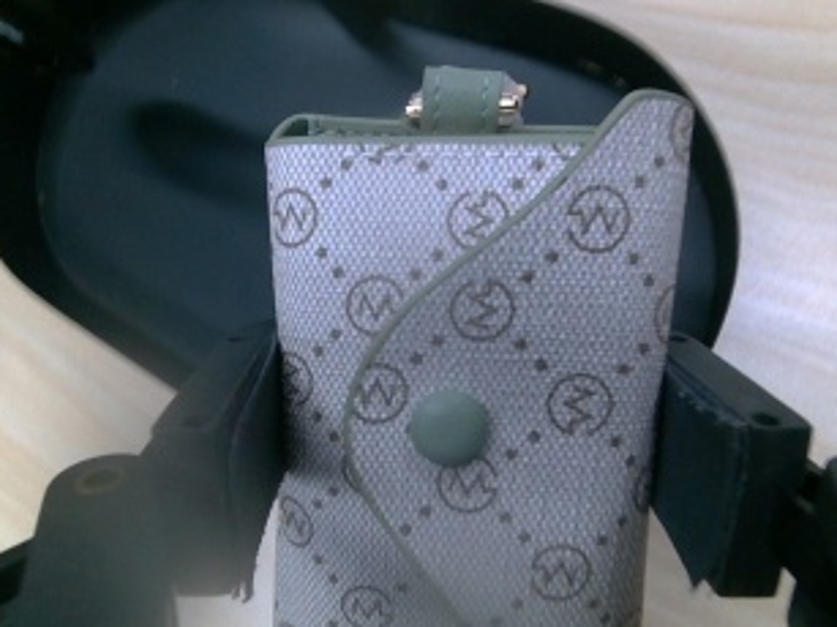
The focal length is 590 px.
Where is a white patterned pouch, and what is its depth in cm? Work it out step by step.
Position in the image: (475, 230)
Edges: (284, 361), (663, 361)
Span in pixels = 663 - 284 = 379 px
Actual span ~ 5.2 cm
Distance from the camera = focal length * actual span / span in pixels = 590 * 5.2 / 379 = 8.1 cm
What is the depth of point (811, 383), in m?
0.157
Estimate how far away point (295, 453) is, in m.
0.087
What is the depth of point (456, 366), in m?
0.079
